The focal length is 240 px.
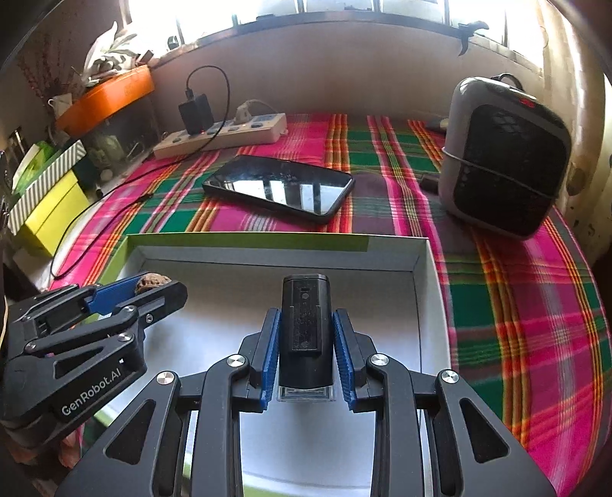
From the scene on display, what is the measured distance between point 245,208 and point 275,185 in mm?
37

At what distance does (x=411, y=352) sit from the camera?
121 mm

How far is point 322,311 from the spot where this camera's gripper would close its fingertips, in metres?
0.023

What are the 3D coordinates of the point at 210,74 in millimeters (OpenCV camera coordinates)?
(-199, -388, 360)

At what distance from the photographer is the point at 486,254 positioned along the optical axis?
0.157 meters

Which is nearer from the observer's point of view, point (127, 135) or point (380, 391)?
point (380, 391)

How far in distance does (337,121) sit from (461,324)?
0.367 metres

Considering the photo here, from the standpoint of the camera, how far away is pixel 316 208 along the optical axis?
19.7cm

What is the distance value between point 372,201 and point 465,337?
0.470ft

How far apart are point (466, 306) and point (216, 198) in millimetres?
255

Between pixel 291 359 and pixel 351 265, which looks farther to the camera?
pixel 351 265

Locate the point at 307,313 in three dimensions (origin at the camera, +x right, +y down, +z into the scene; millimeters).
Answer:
(2, 27, 109)

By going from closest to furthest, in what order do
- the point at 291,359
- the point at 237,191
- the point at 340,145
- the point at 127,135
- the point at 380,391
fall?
the point at 380,391 → the point at 291,359 → the point at 237,191 → the point at 340,145 → the point at 127,135

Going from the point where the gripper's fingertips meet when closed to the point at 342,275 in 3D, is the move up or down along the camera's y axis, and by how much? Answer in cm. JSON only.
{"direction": "up", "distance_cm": 2.3}

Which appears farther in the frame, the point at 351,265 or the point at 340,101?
the point at 340,101

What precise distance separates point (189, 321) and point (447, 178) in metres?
0.232

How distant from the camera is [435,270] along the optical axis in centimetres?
11.3

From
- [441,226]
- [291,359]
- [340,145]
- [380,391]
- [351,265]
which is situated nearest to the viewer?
[380,391]

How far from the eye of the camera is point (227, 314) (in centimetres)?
15.2

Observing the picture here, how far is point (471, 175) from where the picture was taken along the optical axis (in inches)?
5.61

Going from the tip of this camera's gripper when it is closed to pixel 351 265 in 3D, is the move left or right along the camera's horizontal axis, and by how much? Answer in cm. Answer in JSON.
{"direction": "right", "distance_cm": 3.1}

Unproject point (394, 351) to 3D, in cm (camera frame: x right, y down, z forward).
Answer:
(5.3, 5.6, 12.4)

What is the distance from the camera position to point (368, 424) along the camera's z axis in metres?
0.099

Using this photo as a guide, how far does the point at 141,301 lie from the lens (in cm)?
10.7

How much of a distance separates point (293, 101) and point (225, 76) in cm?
15.3

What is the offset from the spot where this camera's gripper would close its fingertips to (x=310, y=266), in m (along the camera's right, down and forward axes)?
(0.003, -0.029, 0.036)

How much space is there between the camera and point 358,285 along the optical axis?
0.506 feet
